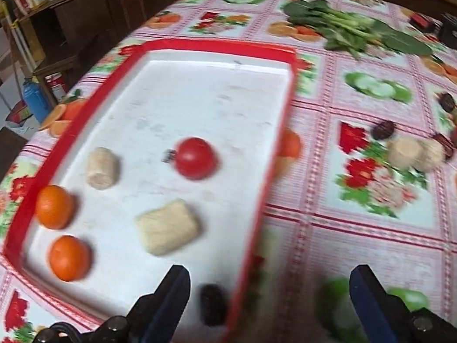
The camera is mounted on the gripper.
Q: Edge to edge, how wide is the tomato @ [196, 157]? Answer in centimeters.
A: 3.1 centimeters
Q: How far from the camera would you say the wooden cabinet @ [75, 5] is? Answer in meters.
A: 0.856 meters
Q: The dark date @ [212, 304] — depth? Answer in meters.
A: 0.143 meters
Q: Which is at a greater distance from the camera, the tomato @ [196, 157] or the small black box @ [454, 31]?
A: the small black box
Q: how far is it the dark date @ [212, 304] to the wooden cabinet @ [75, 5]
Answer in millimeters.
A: 1618 millimeters
